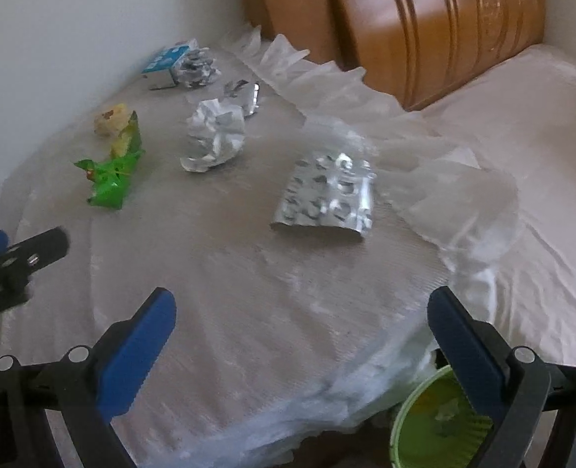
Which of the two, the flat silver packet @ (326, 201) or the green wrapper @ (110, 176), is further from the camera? Farther: the green wrapper
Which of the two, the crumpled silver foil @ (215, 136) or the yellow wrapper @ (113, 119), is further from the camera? Farther: the yellow wrapper
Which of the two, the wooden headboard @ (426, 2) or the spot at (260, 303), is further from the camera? Farther: the wooden headboard @ (426, 2)
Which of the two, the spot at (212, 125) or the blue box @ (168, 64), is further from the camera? Farther: the blue box @ (168, 64)
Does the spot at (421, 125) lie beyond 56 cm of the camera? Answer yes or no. No.
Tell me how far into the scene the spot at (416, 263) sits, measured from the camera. About 22.2 cm.
